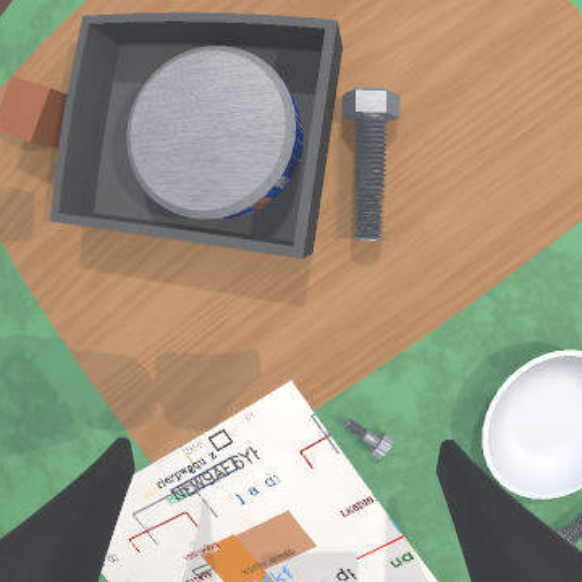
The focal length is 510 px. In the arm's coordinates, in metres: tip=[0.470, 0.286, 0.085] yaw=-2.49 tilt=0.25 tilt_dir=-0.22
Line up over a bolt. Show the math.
Bolt: at (371, 438)
Where the gripper would land: (322, 361)
Error right in the image: about 0.027 m
Error up in the image: about -0.040 m
Image right, in the arm's axes = (cos(yaw), sin(yaw)) = (cos(-2.49), sin(-2.49)) = (-0.795, -0.606)
Image up, in the arm's axes = (-sin(yaw), cos(yaw)) = (0.606, -0.795)
Move = error right * image right + error up * image up = 0.027 * (-0.795, -0.606) + (-0.040) * (0.606, -0.795) = (-0.046, 0.015) m
Goal = tip + move = (0.470, 0.286) + (-0.046, 0.015) = (0.424, 0.301) m
Length of the move = sqrt((-0.046)^2 + 0.015^2) = 0.048 m
Lined up to begin with (within 0.02 m)? 0.048 >= 0.02, so no
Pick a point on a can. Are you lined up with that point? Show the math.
Can: at (214, 134)
Where the gripper would land: (322, 361)
Error right in the image: about -0.048 m
Error up in the image: about 0.115 m
Image right, in the arm's axes = (cos(yaw), sin(yaw)) = (cos(-2.49), sin(-2.49)) = (-0.795, -0.606)
Image up, in the arm's axes = (-sin(yaw), cos(yaw)) = (0.606, -0.795)
Move = error right * image right + error up * image up = -0.048 * (-0.795, -0.606) + 0.115 * (0.606, -0.795) = (0.108, -0.062) m
Goal = tip + move = (0.470, 0.286) + (0.108, -0.062) = (0.578, 0.224) m
Length of the move = sqrt(0.108^2 + (-0.062)^2) = 0.125 m
Lined up (within 0.02 m)? 0.125 >= 0.02, so no
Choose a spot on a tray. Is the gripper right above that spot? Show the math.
Tray: at (112, 92)
Where the gripper would land: (322, 361)
Error right in the image: about -0.122 m
Error up in the image: about 0.150 m
Image right, in the arm's axes = (cos(yaw), sin(yaw)) = (cos(-2.49), sin(-2.49)) = (-0.795, -0.606)
Image up, in the arm's axes = (-sin(yaw), cos(yaw)) = (0.606, -0.795)
Move = error right * image right + error up * image up = -0.122 * (-0.795, -0.606) + 0.150 * (0.606, -0.795) = (0.188, -0.045) m
Goal = tip + move = (0.470, 0.286) + (0.188, -0.045) = (0.658, 0.241) m
Length of the move = sqrt(0.188^2 + (-0.045)^2) = 0.193 m
Lined up (within 0.02 m)? 0.193 >= 0.02, so no
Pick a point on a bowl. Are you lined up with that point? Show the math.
Bowl: at (555, 424)
Where the gripper would land: (322, 361)
Error right in the image: about 0.132 m
Error up in the image: about -0.033 m
Image right, in the arm's axes = (cos(yaw), sin(yaw)) = (cos(-2.49), sin(-2.49)) = (-0.795, -0.606)
Image up, in the arm's axes = (-sin(yaw), cos(yaw)) = (0.606, -0.795)
Move = error right * image right + error up * image up = 0.132 * (-0.795, -0.606) + (-0.033) * (0.606, -0.795) = (-0.125, -0.054) m
Goal = tip + move = (0.470, 0.286) + (-0.125, -0.054) = (0.345, 0.232) m
Length of the move = sqrt((-0.125)^2 + (-0.054)^2) = 0.136 m
Lined up (within 0.02 m)? 0.136 >= 0.02, so no
